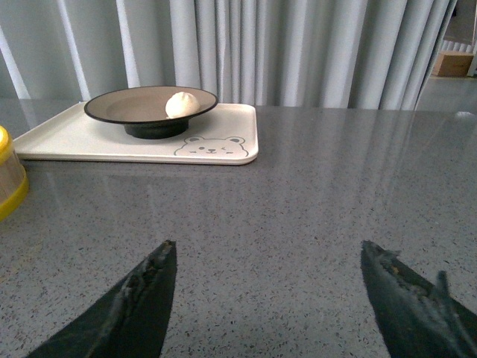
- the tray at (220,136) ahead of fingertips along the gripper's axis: 414 millimeters.
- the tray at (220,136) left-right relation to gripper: Left.
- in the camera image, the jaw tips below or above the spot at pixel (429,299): Above.
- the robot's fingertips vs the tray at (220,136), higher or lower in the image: Lower.
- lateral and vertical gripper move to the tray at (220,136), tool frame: Left 41 millimeters, then down 120 millimeters.
